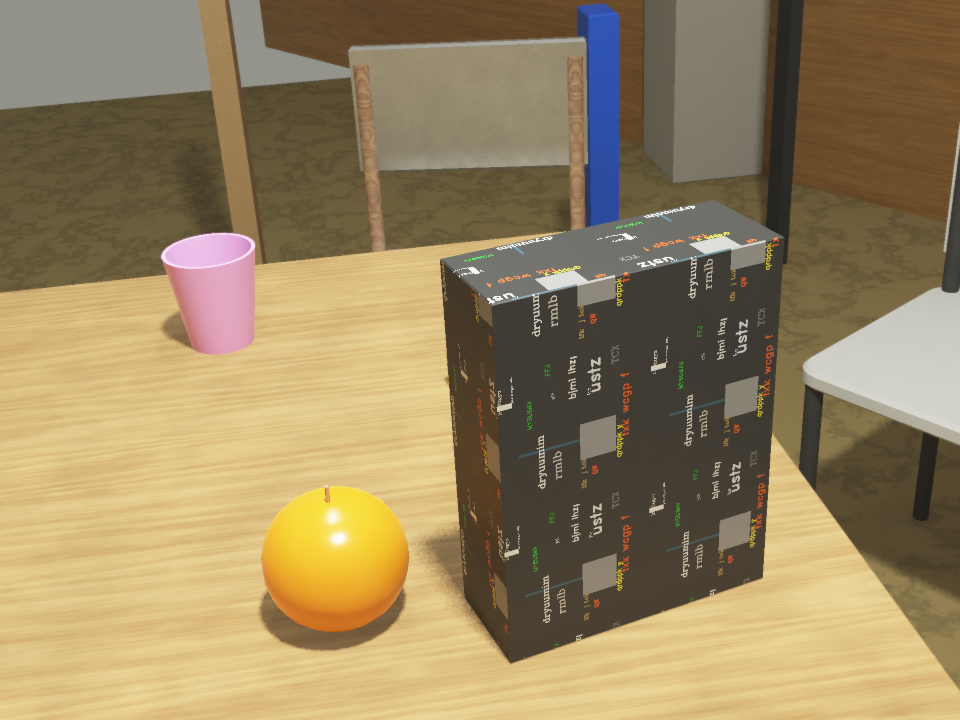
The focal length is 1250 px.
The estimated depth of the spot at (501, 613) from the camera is 26.4 in.
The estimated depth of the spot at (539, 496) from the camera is 25.0 in.
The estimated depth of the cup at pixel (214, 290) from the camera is 39.2 in.
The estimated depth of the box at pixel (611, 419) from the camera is 25.0 in.
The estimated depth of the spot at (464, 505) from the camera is 27.0 in.
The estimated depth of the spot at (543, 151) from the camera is 89.4 in.
